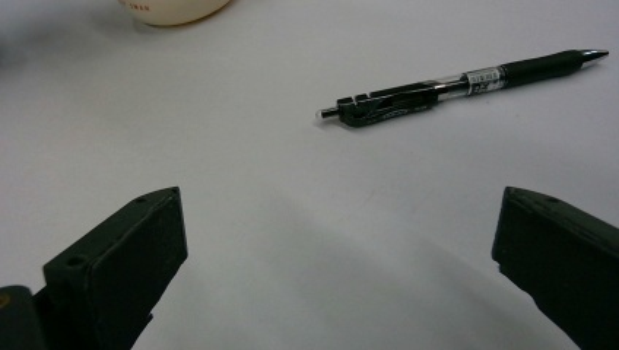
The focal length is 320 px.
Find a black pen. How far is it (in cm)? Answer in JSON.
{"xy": [460, 89], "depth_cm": 15.9}
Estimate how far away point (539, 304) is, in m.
0.074
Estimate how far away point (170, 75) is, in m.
0.212
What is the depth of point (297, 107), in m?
0.177
